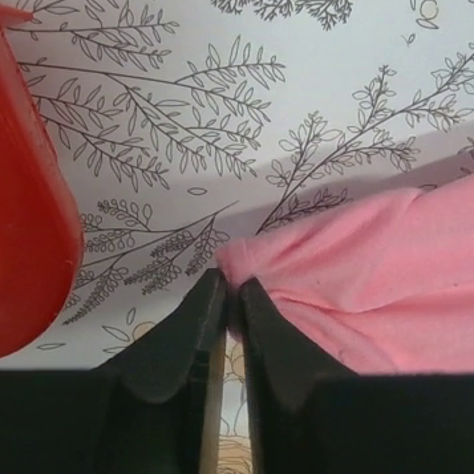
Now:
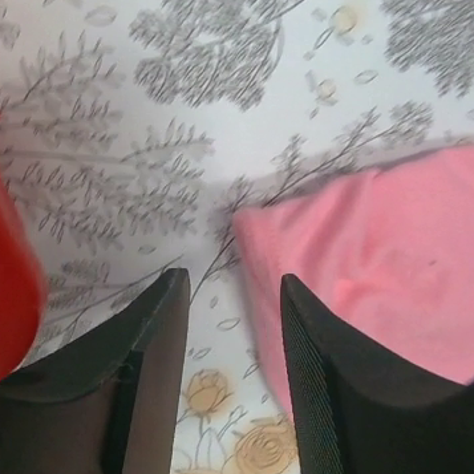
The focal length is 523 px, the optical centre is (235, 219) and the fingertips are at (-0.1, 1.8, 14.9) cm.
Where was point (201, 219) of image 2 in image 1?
[263, 160]
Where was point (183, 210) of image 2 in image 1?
[243, 147]
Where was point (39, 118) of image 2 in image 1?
[78, 24]
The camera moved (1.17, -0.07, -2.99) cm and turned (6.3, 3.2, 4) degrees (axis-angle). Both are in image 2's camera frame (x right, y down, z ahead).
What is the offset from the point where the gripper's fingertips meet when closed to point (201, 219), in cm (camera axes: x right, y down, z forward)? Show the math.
In image 1: (263, 160)
Lens distortion: small
With the camera's turn undone = (263, 160) rotated by (-6.3, -3.2, -4) degrees = (232, 217)
Shift in x = 232 - 201 = 31 px
Pixels from centre = 232 - 235 = -3 px
Depth = (focal length * move right - pixels from centre * move ahead) / shift = (523 * 1.17 - (-3) * (-2.99)) / 31 = (611.91 - 8.97) / 31 = 602.94 / 31 = 19.4 cm
Right of the camera = (x - centre x) * depth / focal length = (201 - 235) * 19.4 / 523 = -1.3 cm
Down from the camera = (y - centre y) * depth / focal length = (219 - 219) * 19.4 / 523 = 0.0 cm
From the fingertips = (right, down, depth) - fingertips = (-1.3, 0.0, 19.4) - (-0.1, 1.8, 14.9) = (-1.2, -1.8, 4.5) cm
If I closed now, would that point be between the fingertips? no
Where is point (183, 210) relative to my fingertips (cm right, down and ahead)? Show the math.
In image 1: (243, 147)
Lens distortion: small
With the camera's turn undone = (243, 147) rotated by (-6.3, -3.2, -4) degrees = (211, 206)
Shift in x = 211 - 183 = 28 px
Pixels from centre = 211 - 235 = -24 px
Depth = (focal length * move right - pixels from centre * move ahead) / shift = (523 * 1.17 - (-24) * (-2.99)) / 28 = (611.91 - 71.76) / 28 = 540.15 / 28 = 19.3 cm
Right of the camera = (x - centre x) * depth / focal length = (183 - 235) * 19.3 / 523 = -1.9 cm
Down from the camera = (y - centre y) * depth / focal length = (210 - 219) * 19.3 / 523 = -0.3 cm
From the fingertips = (right, down, depth) - fingertips = (-1.9, -0.3, 19.3) - (-0.1, 1.8, 14.9) = (-1.8, -2.1, 4.4) cm
If I closed now, would that point be between the fingertips? no
